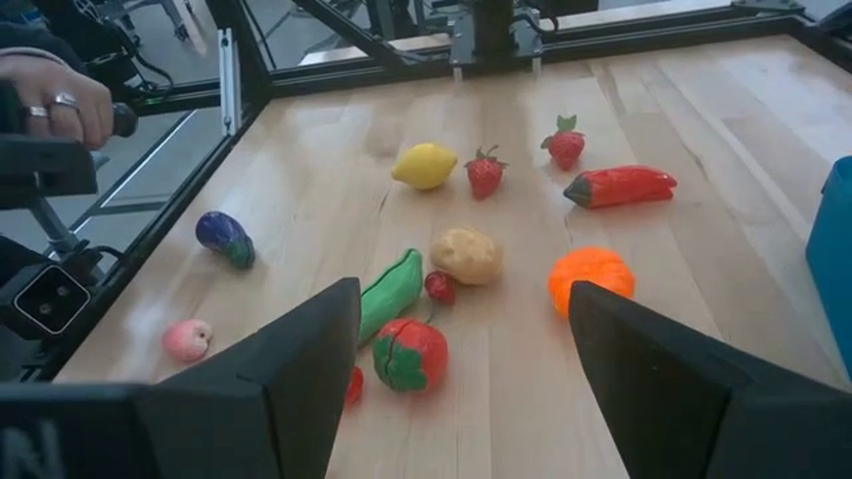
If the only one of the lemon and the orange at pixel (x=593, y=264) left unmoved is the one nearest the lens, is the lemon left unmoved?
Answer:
No.
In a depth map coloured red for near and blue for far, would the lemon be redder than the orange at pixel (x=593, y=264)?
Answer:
No.
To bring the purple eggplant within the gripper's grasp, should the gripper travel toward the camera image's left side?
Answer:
Yes.
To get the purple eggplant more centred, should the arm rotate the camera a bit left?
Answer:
Yes.
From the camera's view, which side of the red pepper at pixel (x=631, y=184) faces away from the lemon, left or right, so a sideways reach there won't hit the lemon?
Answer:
Right.
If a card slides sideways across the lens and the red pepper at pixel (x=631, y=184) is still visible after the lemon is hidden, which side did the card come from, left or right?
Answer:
Left.
